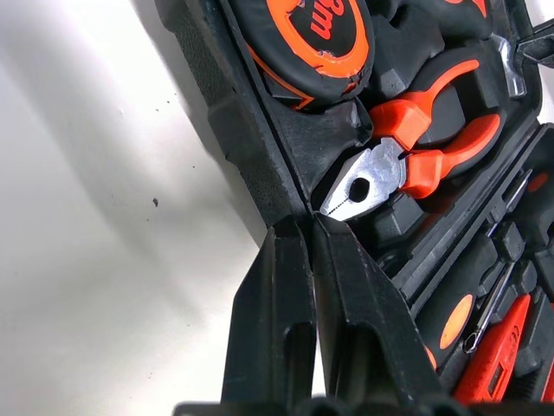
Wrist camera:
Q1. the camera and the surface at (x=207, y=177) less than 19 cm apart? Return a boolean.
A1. true

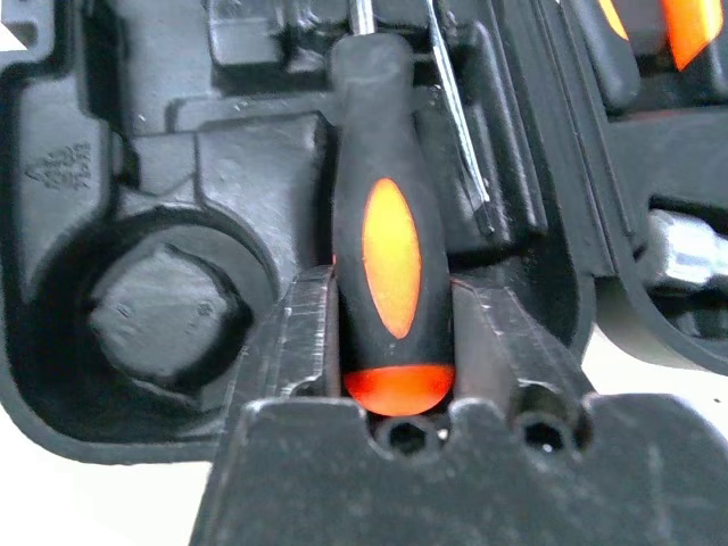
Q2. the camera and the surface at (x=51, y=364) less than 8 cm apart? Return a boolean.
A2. false

